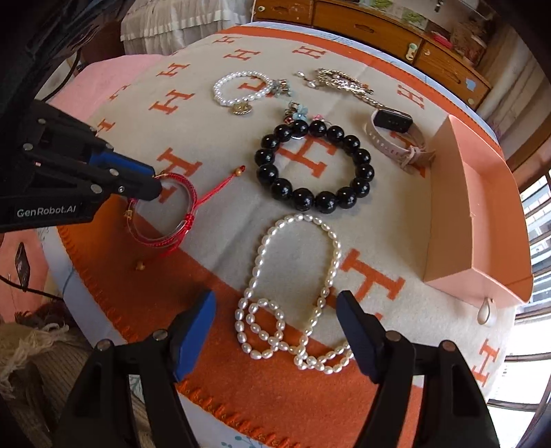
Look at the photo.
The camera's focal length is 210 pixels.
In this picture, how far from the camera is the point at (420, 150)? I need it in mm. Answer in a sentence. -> In camera coordinates, the point at (420, 150) has a depth of 146 mm.
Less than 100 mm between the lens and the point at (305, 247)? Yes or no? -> no
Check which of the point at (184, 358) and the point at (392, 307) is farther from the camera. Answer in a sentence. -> Comparing the point at (392, 307) and the point at (184, 358), the more distant object is the point at (392, 307).
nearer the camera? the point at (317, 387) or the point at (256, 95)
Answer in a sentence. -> Between the point at (256, 95) and the point at (317, 387), the nearer to the camera turns out to be the point at (317, 387).
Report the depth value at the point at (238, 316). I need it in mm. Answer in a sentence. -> The point at (238, 316) has a depth from the camera of 115 mm.
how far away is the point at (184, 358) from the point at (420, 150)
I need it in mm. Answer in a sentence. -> The estimated distance from the point at (184, 358) to the point at (420, 150) is 221 mm.
